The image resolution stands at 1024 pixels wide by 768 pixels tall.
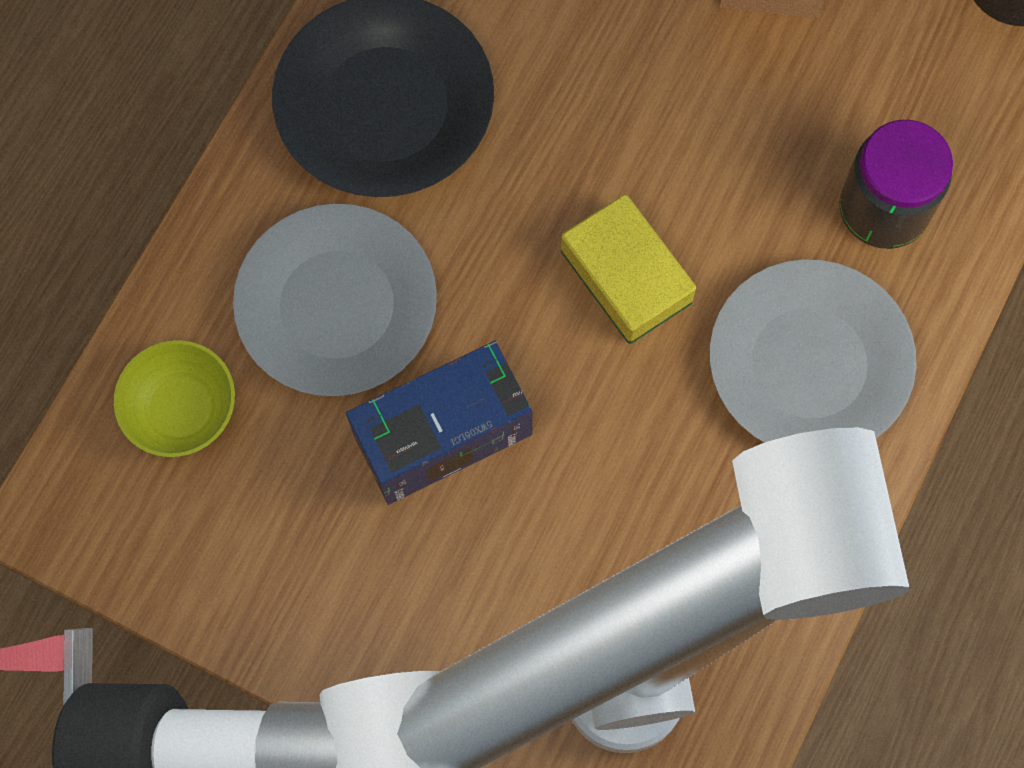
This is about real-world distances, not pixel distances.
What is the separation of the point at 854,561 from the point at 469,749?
234 mm

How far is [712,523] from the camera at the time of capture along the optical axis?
2.957 feet

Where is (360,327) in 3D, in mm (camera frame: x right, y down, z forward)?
(-127, -48, 1531)

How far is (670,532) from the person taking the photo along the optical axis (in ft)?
4.87

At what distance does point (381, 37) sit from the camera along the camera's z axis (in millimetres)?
1605

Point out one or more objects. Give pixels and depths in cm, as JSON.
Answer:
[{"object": "plate", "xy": [334, 299], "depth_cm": 153.9}, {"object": "box", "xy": [441, 422], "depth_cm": 143.3}]

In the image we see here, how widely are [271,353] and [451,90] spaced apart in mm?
284

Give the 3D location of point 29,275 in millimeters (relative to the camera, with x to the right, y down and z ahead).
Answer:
(-611, -137, 2305)

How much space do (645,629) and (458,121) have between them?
2.529 feet

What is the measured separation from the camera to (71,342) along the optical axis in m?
2.28

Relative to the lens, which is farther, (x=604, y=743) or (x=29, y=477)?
(x=29, y=477)

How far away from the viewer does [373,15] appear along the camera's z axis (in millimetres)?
1601

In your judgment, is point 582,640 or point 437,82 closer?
point 582,640

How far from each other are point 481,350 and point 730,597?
59.5 centimetres

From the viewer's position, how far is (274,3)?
2411 mm

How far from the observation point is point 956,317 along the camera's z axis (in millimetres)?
1533

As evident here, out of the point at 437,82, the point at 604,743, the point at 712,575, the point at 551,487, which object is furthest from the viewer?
the point at 437,82

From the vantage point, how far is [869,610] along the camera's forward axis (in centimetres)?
217.3
